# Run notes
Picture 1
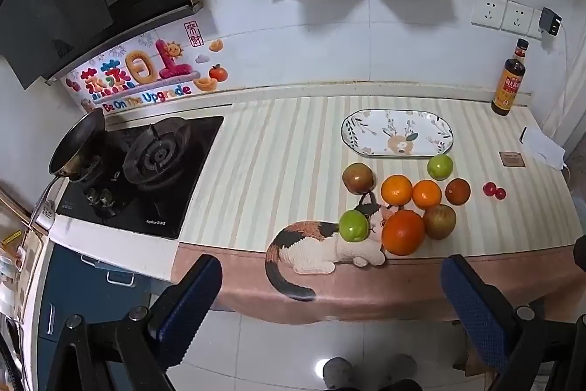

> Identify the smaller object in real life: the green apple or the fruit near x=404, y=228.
green apple
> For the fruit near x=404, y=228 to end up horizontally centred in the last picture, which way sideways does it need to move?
left
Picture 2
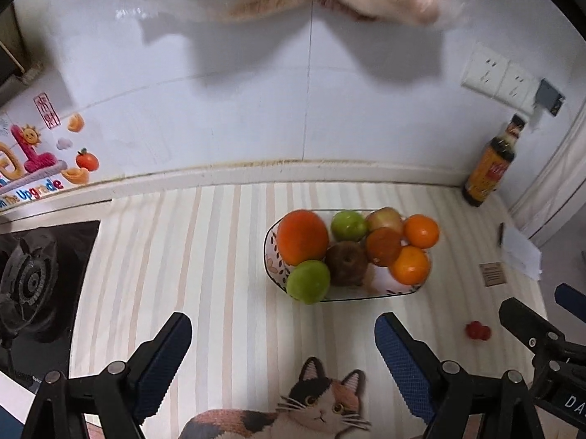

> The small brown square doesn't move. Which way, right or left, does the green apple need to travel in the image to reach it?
right
